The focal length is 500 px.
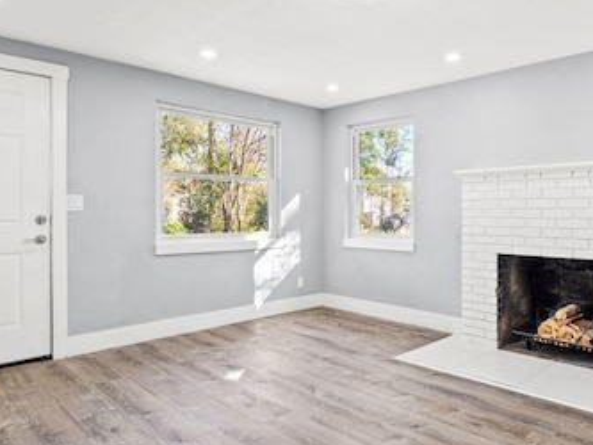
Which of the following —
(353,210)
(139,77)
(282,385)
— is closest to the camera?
(282,385)

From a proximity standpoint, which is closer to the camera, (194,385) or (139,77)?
(194,385)

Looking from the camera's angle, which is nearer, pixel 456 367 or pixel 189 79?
pixel 456 367

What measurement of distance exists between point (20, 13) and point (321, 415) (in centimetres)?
312

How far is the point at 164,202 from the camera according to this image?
4.81 m

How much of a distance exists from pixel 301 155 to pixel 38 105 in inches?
104

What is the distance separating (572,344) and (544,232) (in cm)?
89

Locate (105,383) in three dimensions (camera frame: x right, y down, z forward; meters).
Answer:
(-1.25, 1.07, 3.54)

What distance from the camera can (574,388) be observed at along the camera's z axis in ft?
10.1

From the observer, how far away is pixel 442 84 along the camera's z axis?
15.2 feet

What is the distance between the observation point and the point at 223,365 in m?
3.84

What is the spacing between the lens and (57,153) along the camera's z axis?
4081 mm

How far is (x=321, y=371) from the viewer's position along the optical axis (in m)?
3.64

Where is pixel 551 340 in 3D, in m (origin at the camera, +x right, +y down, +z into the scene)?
(2.03, 0.94, 3.78)

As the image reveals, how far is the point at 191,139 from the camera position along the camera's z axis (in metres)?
4.94

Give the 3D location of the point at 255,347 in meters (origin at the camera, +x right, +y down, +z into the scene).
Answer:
(-0.32, 1.05, 4.29)

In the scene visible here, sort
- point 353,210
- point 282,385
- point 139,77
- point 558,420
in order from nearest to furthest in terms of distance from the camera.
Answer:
point 558,420 < point 282,385 < point 139,77 < point 353,210

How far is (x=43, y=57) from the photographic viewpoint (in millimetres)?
4022

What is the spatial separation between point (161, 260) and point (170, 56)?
1.79 meters

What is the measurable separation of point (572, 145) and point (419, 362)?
82.0 inches

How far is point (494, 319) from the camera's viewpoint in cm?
405

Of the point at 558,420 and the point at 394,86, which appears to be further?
the point at 394,86

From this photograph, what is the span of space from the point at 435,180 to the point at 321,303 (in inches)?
82.5
